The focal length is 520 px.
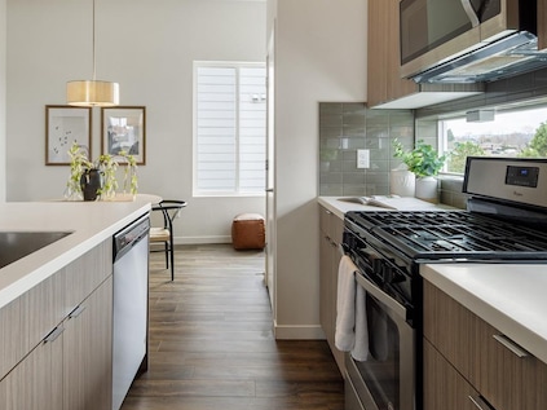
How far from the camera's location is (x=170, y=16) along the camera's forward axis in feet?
21.8

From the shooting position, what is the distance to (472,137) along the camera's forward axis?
275 cm

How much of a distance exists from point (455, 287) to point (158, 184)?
5.90 metres

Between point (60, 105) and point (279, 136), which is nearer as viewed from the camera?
point (279, 136)

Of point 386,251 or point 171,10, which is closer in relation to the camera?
point 386,251

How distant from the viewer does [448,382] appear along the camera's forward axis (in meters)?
1.16

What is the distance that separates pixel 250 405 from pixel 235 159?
15.8 ft

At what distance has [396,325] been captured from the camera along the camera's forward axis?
1.46 meters

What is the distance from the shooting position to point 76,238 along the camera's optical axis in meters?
1.54

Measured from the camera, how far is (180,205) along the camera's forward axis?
5130mm

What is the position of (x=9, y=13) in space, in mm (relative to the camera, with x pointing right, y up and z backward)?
(-3261, 2361, -6376)

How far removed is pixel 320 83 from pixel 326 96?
0.09 metres

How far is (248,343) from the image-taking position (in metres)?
3.12

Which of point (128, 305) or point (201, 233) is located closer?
point (128, 305)

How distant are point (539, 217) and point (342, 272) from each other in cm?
69

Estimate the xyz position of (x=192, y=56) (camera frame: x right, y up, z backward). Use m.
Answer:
(-1.05, 1.89, -6.69)

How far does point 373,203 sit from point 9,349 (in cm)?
207

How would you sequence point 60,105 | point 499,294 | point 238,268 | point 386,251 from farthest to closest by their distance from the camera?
point 60,105
point 238,268
point 386,251
point 499,294

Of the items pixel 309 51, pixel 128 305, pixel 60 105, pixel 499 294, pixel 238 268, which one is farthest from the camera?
pixel 60 105

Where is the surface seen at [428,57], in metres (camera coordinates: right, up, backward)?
(0.58, 0.55, -2.01)

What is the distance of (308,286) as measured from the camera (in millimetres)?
3274

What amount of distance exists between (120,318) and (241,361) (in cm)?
94

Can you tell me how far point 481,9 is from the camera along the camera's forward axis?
5.28 ft
